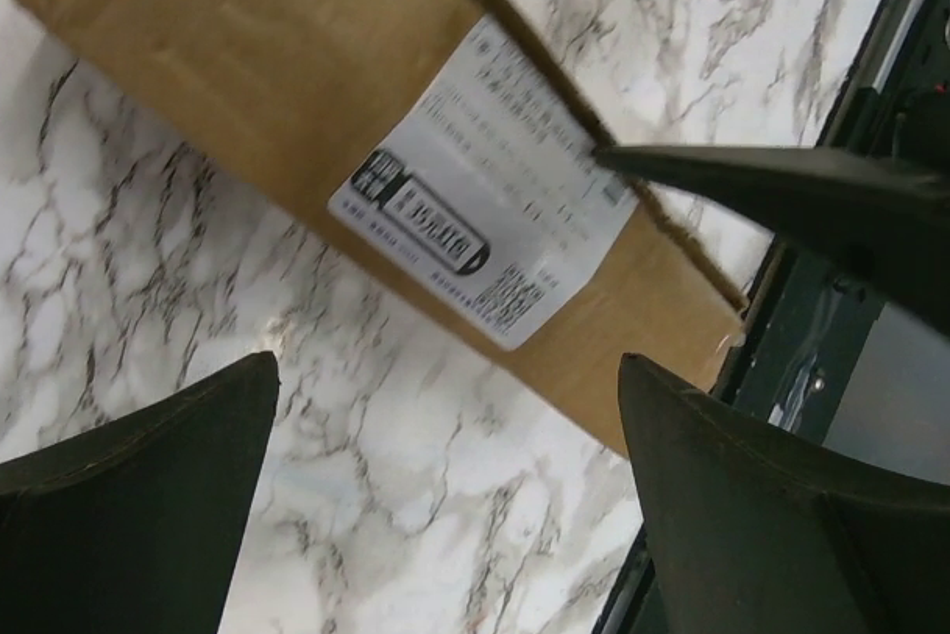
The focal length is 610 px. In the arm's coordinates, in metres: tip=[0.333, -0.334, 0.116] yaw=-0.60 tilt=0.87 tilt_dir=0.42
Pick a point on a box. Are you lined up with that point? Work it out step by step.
Box: pixel (280, 49)
Going straight down, the gripper lands at: (319, 304)
Gap right in the picture ≈ -0.033 m
Gap up in the picture ≈ 0.073 m
Picture right, in the arm's axes = (cos(yaw), sin(yaw)) = (cos(-0.60), sin(-0.60)) = (0.825, -0.565)
Picture up, in the arm's axes = (-sin(yaw), cos(yaw)) = (0.565, 0.825)
Move = gap right · picture right + gap up · picture up = -0.033 · (0.825, -0.565) + 0.073 · (0.565, 0.825) = (0.014, 0.079) m
New position = tip + move = (0.333, -0.334) + (0.014, 0.079) = (0.347, -0.255) m
Length of the move = √(0.014² + 0.079²) = 0.080 m
Lined up (within 0.02 m)? 0.080 ≥ 0.02, so no
